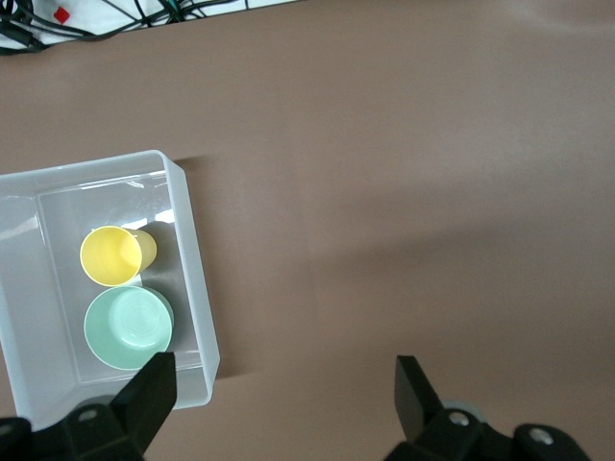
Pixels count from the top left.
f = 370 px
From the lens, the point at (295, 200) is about 0.551 m away.
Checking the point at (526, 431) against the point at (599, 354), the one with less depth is the point at (526, 431).
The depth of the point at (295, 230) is 0.553 m.
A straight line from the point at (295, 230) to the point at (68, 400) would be 0.402 m long.
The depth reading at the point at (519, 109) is 0.551 m.
